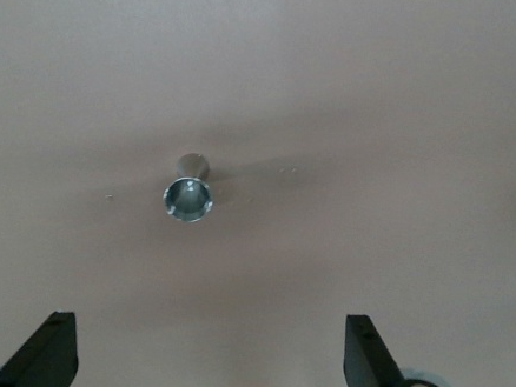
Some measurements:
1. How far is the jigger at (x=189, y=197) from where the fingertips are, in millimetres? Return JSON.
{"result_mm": 331}
